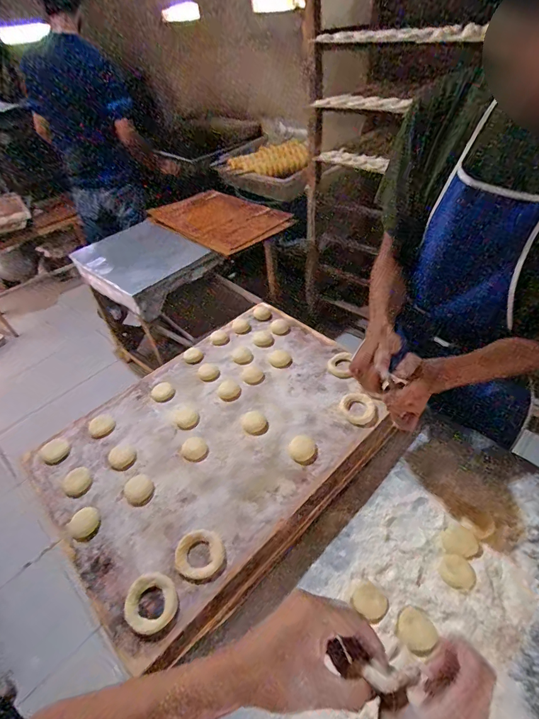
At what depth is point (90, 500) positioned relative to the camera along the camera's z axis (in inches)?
23.00

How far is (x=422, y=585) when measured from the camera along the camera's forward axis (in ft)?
1.64

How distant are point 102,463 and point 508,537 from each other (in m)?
0.66

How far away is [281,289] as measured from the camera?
2.04 metres

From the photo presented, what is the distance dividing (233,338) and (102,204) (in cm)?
176.0

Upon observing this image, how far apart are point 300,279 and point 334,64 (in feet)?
3.04

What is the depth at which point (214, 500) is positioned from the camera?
56.1cm

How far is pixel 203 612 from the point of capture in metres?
0.47

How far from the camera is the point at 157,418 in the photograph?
0.69 metres

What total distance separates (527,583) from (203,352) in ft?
2.20

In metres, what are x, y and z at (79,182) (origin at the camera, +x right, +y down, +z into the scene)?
(-1.011, -0.940, 1.935)

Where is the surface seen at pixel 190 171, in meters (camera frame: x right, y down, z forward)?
(-0.449, -1.068, 2.065)

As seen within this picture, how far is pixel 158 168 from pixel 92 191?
40.7 cm

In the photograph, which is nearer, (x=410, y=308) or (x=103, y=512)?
(x=103, y=512)

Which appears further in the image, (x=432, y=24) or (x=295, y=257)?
(x=295, y=257)

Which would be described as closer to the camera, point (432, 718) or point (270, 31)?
point (432, 718)

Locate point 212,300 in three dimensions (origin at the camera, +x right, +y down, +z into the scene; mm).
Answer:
(-317, -327, 2022)

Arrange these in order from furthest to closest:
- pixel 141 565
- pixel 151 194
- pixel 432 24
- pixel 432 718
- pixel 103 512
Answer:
pixel 151 194
pixel 432 24
pixel 103 512
pixel 141 565
pixel 432 718

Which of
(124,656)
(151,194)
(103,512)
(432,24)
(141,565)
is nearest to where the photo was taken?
(124,656)

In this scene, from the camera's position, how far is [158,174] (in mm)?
1983

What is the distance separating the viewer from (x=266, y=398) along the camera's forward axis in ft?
2.30

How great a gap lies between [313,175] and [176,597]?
1754 millimetres

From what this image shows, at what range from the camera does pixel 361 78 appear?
1444 mm
